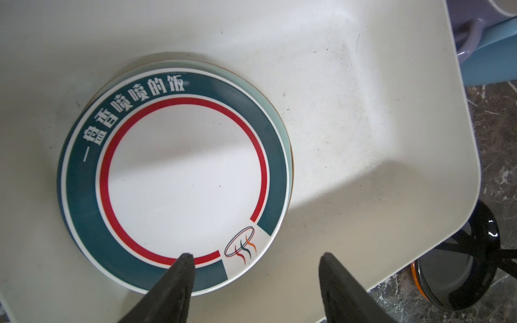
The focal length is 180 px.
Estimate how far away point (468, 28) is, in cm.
17.6
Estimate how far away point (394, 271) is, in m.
0.15
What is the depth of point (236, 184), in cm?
17.2
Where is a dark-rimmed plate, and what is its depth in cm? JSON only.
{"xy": [179, 179], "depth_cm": 16.4}
